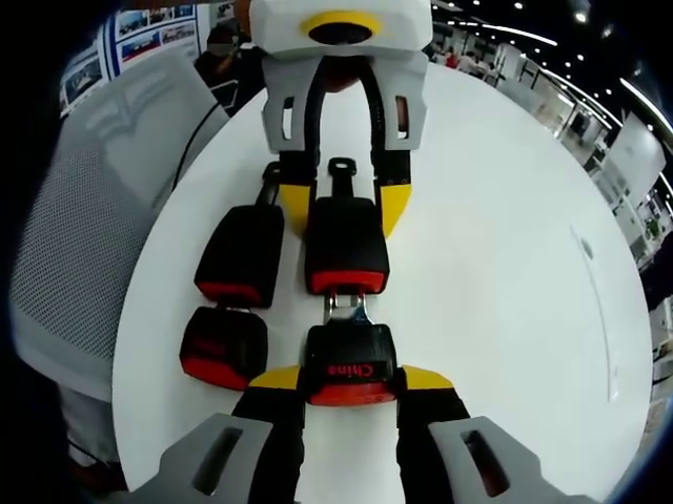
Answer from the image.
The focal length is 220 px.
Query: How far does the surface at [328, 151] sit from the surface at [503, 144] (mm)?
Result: 397 millimeters
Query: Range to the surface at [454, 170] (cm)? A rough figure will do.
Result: 26 centimeters
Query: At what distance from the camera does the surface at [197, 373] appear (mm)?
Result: 96 millimeters
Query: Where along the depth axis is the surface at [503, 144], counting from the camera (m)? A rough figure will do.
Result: 0.34 meters
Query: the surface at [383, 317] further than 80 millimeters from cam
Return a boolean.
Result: True
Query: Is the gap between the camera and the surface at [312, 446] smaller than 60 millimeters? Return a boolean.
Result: False
